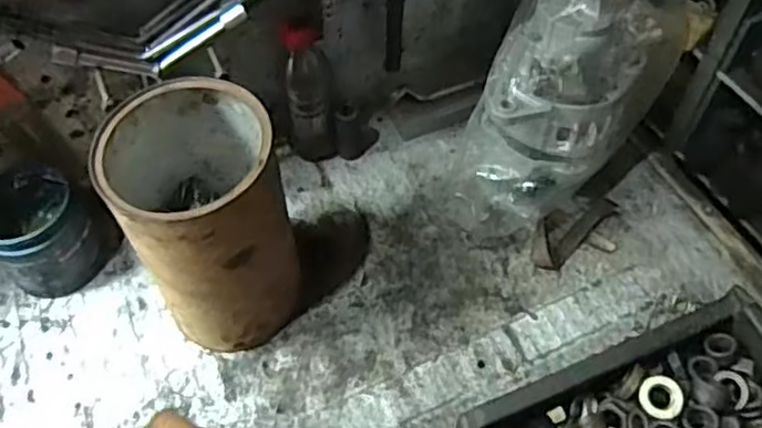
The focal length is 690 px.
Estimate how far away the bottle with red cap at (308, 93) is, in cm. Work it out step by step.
Endpoints: (304, 25), (314, 162)
Actual size ≈ 14.4 cm
Apparent size = √((314 − 304)² + (162 − 25)²) = 137 px
Distance = focal length × actual size / apparent size = 690 × 14.4 / 137 = 72.5 cm
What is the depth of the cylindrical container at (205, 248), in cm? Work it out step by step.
Endpoints: (142, 89), (284, 325)
Actual size ≈ 23.5 cm
Apparent size = √((284 − 142)² + (325 − 89)²) = 275 px
Distance = focal length × actual size / apparent size = 690 × 23.5 / 275 = 59.0 cm
